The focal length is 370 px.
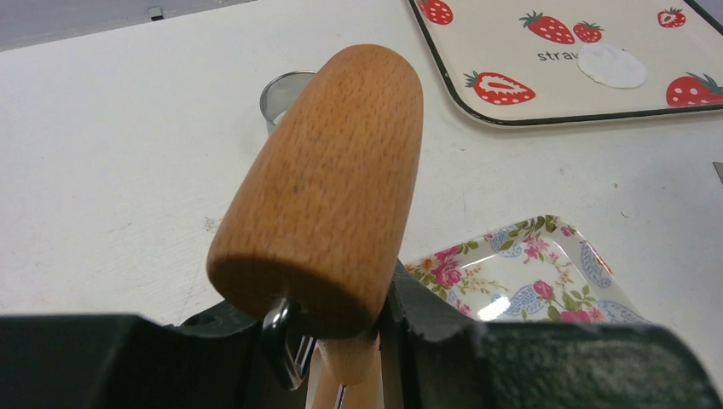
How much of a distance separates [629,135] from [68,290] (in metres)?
0.466

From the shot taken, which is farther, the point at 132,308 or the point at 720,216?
the point at 720,216

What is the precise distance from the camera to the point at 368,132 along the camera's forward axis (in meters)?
0.084

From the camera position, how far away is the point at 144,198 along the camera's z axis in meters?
0.272

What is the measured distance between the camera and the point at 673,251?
0.913ft

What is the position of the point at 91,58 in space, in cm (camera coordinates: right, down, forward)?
(-25.5, -14.3, 34.6)

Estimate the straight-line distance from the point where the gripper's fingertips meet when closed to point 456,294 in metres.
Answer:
0.127

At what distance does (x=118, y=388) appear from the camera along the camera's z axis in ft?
0.106

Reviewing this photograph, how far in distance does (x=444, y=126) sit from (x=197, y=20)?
11.14 inches

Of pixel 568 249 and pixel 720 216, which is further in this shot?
pixel 720 216

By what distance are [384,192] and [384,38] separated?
14.07 inches

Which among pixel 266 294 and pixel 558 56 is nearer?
pixel 266 294

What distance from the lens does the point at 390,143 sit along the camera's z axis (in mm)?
85

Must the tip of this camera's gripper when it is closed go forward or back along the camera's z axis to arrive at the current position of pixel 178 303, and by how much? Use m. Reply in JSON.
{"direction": "forward", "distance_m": 0.084}

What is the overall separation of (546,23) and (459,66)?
146 mm

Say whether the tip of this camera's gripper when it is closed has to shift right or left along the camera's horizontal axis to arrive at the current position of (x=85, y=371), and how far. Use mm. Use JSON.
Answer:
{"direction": "left", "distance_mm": 18}

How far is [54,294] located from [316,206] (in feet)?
0.823

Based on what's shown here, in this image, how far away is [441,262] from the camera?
252 mm

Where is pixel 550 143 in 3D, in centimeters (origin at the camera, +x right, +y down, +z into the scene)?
(17.1, -5.9, 32.8)

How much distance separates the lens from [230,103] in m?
0.327

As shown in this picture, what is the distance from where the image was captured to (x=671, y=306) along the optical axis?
0.255 meters

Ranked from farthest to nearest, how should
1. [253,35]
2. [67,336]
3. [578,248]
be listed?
[253,35] > [578,248] > [67,336]

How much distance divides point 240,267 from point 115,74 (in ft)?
1.188

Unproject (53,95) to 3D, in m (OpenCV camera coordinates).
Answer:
(-0.268, -0.099, 0.318)

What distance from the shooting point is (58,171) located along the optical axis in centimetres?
27.8

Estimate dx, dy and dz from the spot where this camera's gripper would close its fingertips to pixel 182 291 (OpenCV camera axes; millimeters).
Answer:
(-110, 37, 88)

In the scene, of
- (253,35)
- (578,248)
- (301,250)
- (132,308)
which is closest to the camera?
(301,250)
